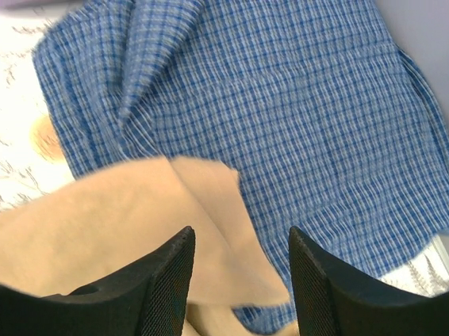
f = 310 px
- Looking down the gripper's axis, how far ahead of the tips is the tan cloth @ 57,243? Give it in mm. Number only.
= 32
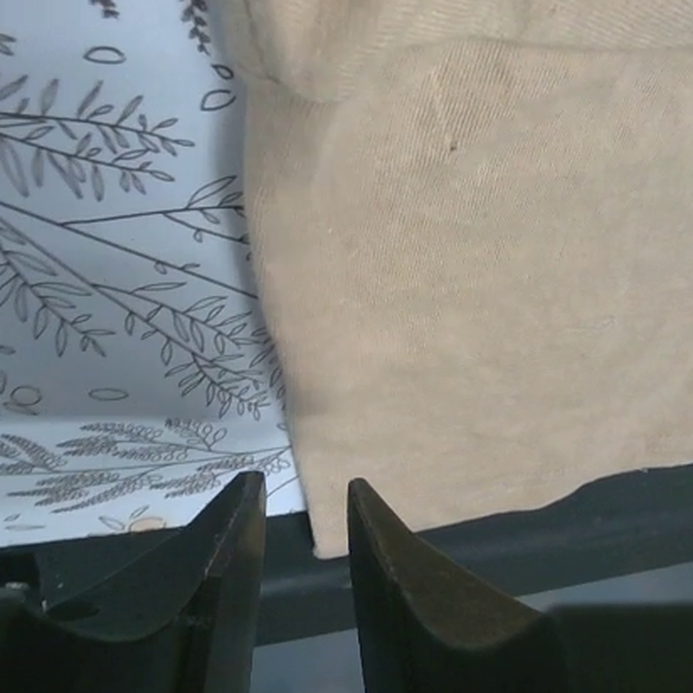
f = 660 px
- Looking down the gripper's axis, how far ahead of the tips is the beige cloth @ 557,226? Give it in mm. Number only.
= 36
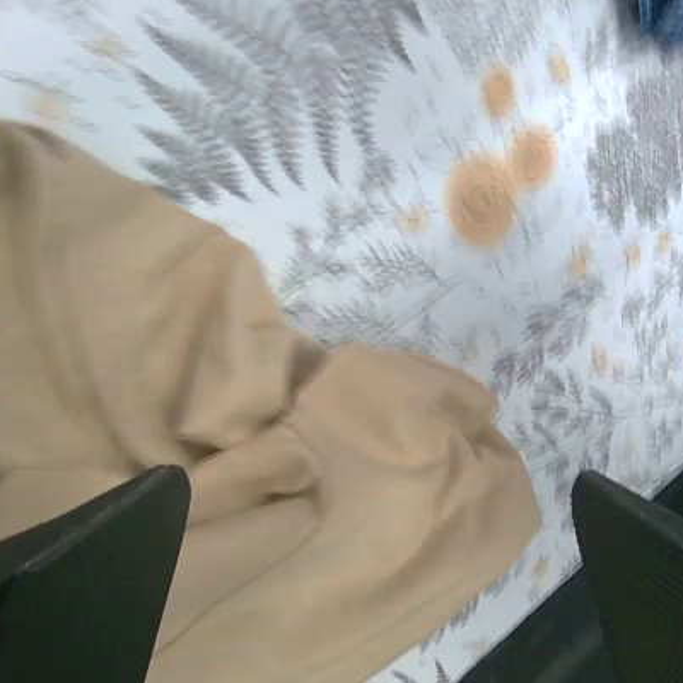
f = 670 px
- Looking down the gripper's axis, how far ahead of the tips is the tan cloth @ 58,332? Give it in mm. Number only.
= 87
